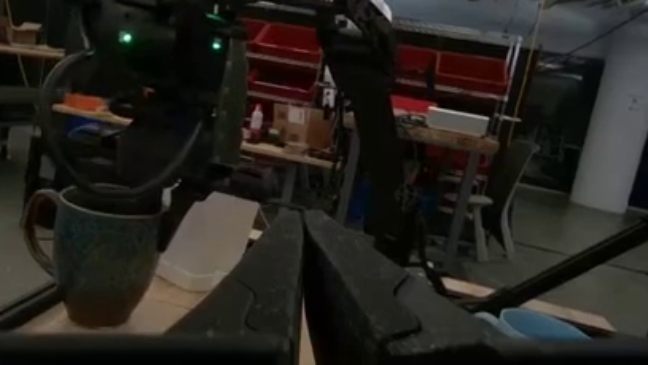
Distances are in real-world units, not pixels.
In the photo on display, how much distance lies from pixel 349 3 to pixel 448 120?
7.790 feet

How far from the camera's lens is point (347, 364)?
0.256 ft

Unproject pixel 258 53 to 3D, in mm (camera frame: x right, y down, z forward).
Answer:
(-498, -976, 3828)

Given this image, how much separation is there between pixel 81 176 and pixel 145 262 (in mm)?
95

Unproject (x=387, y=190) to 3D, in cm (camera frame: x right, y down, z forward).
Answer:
(8.5, 1.0, 72.7)

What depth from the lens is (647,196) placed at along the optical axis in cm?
529.3

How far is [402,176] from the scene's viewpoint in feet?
2.348

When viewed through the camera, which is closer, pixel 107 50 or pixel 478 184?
pixel 107 50

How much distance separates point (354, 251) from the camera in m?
0.087

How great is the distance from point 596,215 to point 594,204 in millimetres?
107

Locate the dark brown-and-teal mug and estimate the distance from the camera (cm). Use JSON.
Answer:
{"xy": [102, 259], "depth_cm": 43.3}

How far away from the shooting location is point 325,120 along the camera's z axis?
3.124 metres

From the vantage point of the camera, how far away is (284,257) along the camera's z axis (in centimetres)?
8.3

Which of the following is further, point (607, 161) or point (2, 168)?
point (607, 161)

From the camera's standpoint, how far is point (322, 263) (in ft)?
0.290

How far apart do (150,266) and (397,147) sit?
1.193 feet

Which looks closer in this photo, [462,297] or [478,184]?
[462,297]

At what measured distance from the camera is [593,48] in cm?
500.3
